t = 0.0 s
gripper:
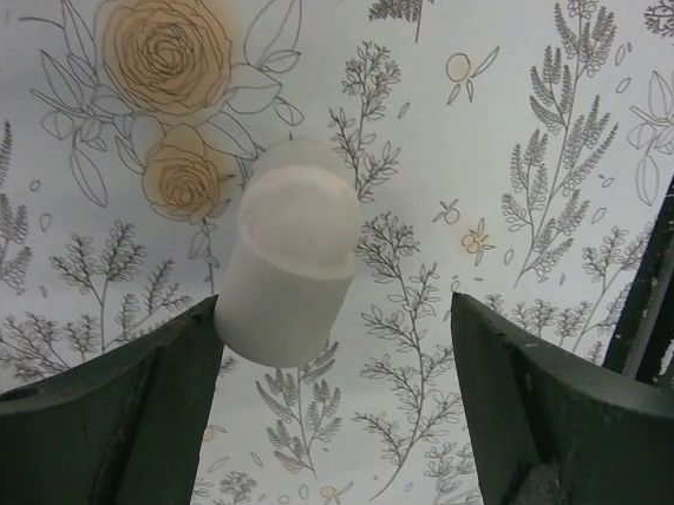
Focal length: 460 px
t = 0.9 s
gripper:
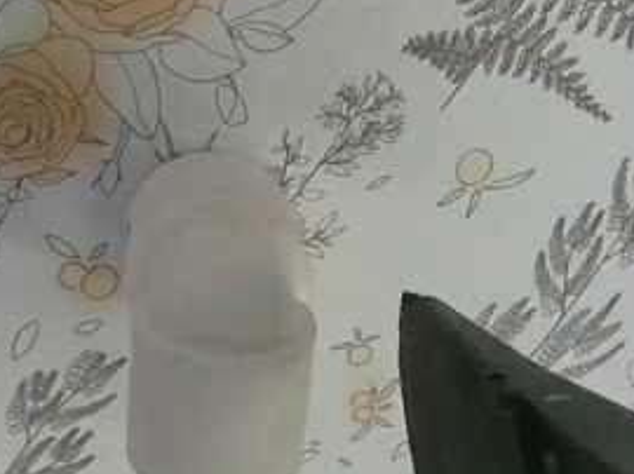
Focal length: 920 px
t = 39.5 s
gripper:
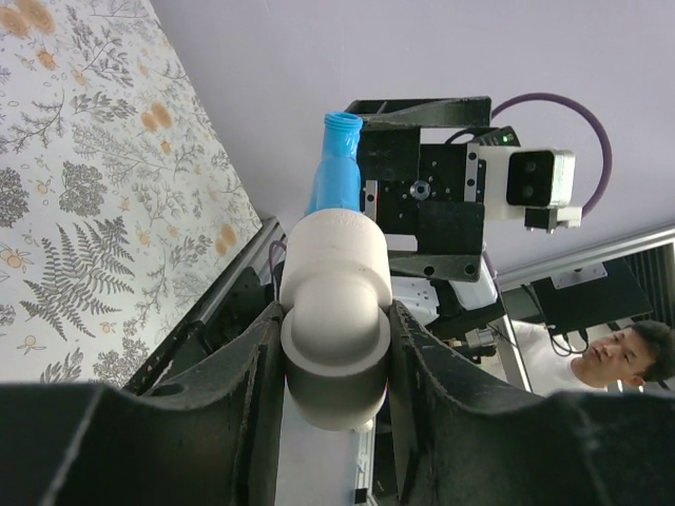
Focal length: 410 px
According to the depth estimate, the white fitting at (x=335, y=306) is 117 millimetres from the camera.
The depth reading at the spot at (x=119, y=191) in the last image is 472 millimetres.
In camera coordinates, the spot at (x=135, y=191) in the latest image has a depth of 497 millimetres.
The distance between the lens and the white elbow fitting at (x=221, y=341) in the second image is 154 millimetres.
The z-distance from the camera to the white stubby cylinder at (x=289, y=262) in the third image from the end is 118 millimetres.
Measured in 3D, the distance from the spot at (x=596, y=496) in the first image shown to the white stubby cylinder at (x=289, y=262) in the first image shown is 79 millimetres.
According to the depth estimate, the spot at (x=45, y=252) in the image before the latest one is 200 millimetres from the camera.
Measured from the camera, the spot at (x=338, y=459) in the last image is 793 millimetres away.
